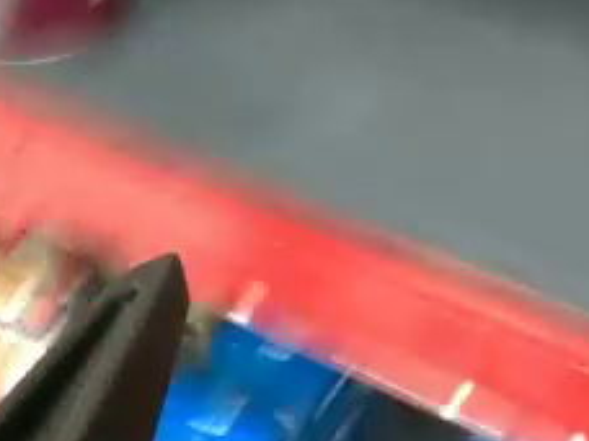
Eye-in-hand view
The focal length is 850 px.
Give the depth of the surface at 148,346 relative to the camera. Looking through the camera, the surface at 148,346 is about 0.113 metres away.
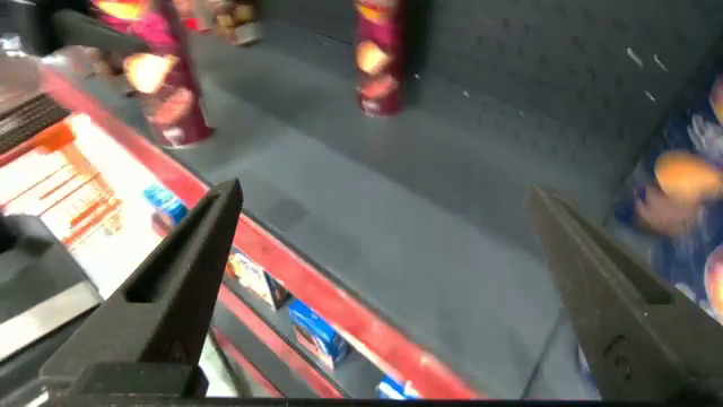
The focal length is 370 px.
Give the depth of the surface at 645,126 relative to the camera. Looking through the camera, the surface at 645,126 is about 0.395 metres away.
